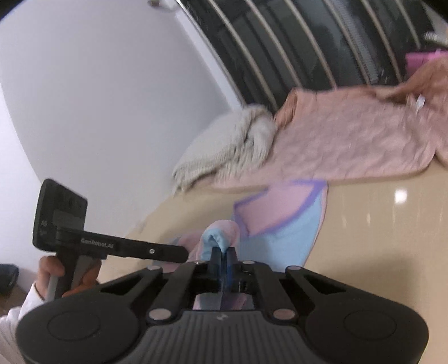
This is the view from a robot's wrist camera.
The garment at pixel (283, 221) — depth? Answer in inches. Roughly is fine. 10
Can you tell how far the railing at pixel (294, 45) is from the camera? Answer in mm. 664
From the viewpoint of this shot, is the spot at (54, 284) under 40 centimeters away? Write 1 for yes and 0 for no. 1
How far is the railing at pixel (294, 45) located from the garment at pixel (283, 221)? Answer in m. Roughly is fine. 0.73
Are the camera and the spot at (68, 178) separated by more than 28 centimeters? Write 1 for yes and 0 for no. 1
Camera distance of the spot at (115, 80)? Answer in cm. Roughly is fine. 60
